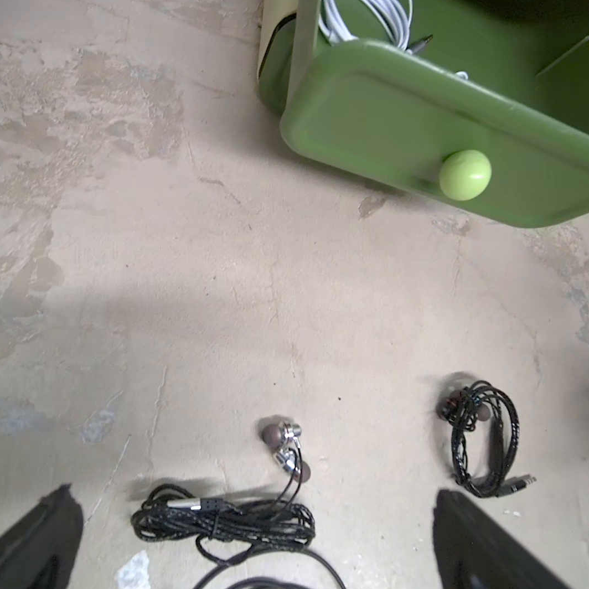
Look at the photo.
What side-to-side motion aligns the claw with the light-green knob (cm)? Roughly is fine. Digits only. Count right as positive. 10
how much further forward from fingertips to the light-green knob
Report lengths in cm. Roughly is fine. Digits only. 13
Looking at this wrist-camera photo, should the end effector go up or down to be pointed right at the light-green knob? up
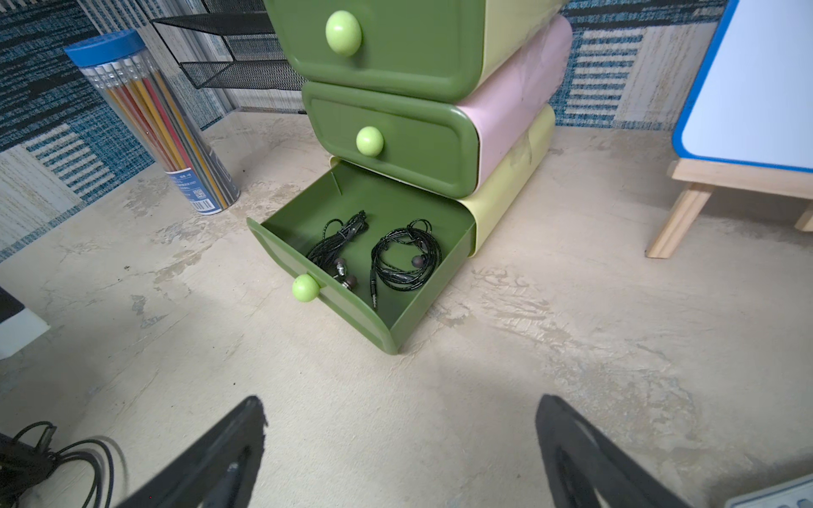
What side-to-side motion aligns the claw with the whiteboard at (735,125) (cm)? Roughly is fine. Digits only. Positive means right. 24
how much further forward from fingertips to the whiteboard
Report lengths in cm. Roughly is fine. Digits only. 16
Looking at this wrist-camera photo, should the end effector go up or down to be pointed right at the whiteboard? up
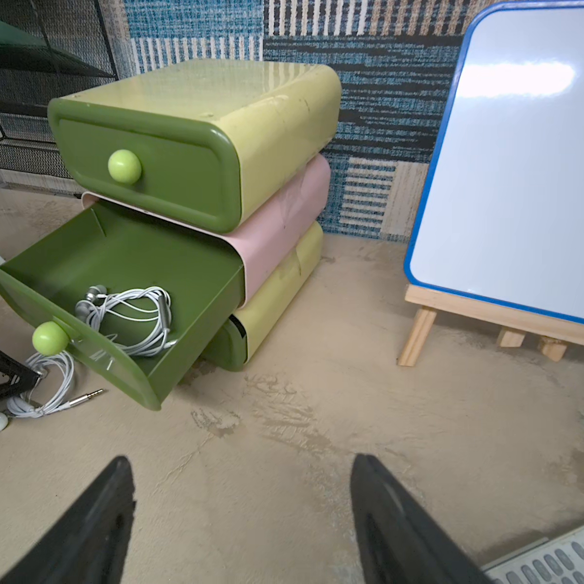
What side-to-side motion aligns the claw with the green drawer at (118,248) (cm)? Roughly is fine. Digits only. Positive means right. -15
how much further forward from fingertips to the light-green knob at (49,337)
Report lengths in cm. Roughly is fine. Digits only. 13
Looking at this wrist-camera photo, should the end effector go up or down to be pointed right at the top drawer at (186,140)? up
